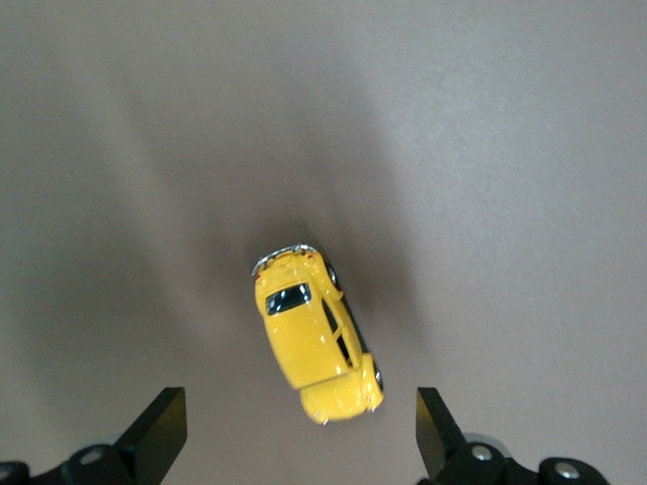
Judging by eye, the surface at (465, 341) is 0.230 m from the camera.
From the viewpoint of this photo, the car at (311, 335) is 0.205 m away.
In this image, the depth of the surface at (117, 76) is roughly 0.223 m.
The camera sees the surface at (444, 357) at a depth of 0.235 m.
The range from the camera to the surface at (284, 230) is 0.230 m.
From the car at (311, 335) to the surface at (465, 341) it is 0.094 m.
As the crow flies, the surface at (627, 26) to the surface at (444, 357) is 0.191 m.
